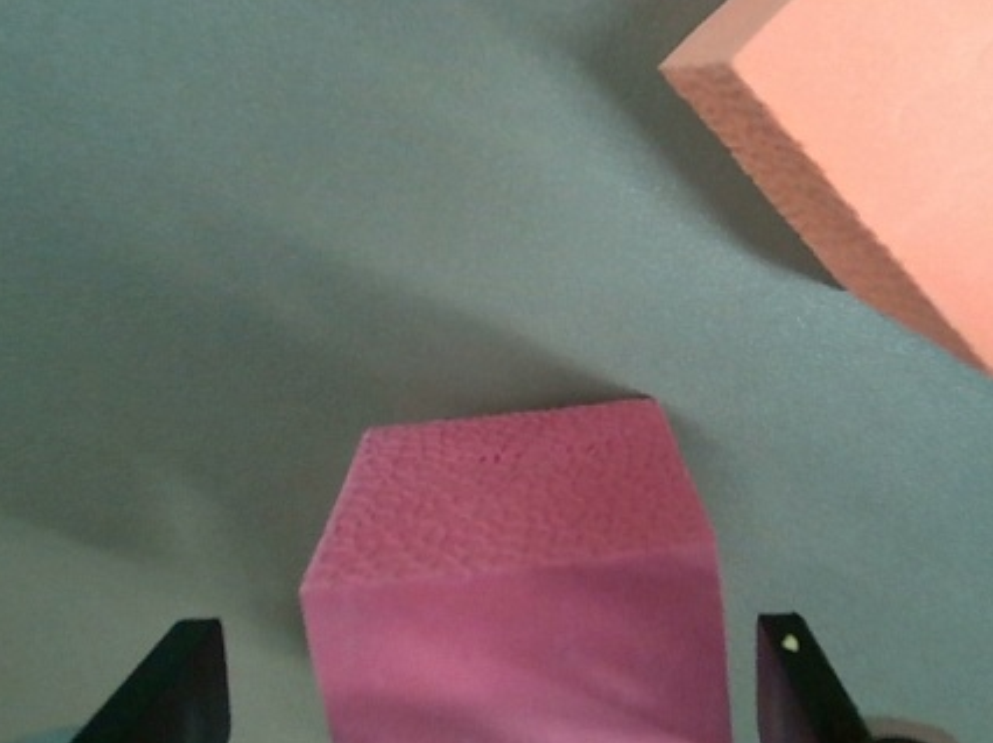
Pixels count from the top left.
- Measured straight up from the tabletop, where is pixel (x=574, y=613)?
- 2.4 inches.
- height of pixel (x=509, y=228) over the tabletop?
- 0.0 inches.
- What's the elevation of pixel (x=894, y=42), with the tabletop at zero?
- 2.4 inches.
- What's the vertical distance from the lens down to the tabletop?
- 6.9 inches.
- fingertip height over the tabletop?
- 1.1 inches.
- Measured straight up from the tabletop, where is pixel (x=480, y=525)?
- 1.9 inches.
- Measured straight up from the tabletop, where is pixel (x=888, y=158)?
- 2.4 inches.
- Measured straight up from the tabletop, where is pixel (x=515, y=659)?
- 2.4 inches.
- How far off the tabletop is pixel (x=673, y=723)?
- 2.4 inches.
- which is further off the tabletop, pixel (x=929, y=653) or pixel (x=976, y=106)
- Pixel (x=976, y=106).
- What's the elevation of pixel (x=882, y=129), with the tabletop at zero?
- 2.4 inches.
